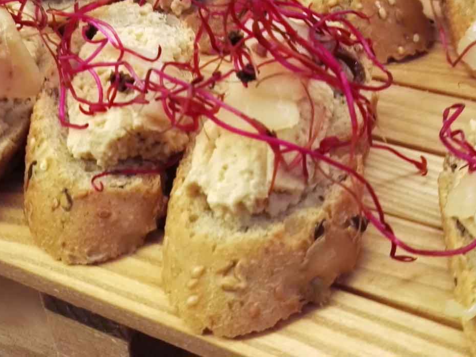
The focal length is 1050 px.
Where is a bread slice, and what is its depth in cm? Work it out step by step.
Position in the image: (257, 256)
Endpoints: (161, 281), (366, 227)
Span in pixels = sqrt((366 - 161)^2 + (281 - 227)^2) = 212 px
Physical span ≈ 4.8 cm
Distance from the camera = focal length * physical span / span in pixels = 1050 * 4.8 / 212 = 23.8 cm
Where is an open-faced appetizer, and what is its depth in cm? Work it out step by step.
Position in the image: (105, 136)
Endpoints: (74, 261), (136, 4)
Span in pixels = sqrt((136 - 74)^2 + (261 - 4)^2) = 264 px
Physical span ≈ 6.6 cm
Distance from the camera = focal length * physical span / span in pixels = 1050 * 6.6 / 264 = 26.2 cm
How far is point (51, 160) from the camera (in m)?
0.26
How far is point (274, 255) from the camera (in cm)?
23.4
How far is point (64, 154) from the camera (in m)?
0.26
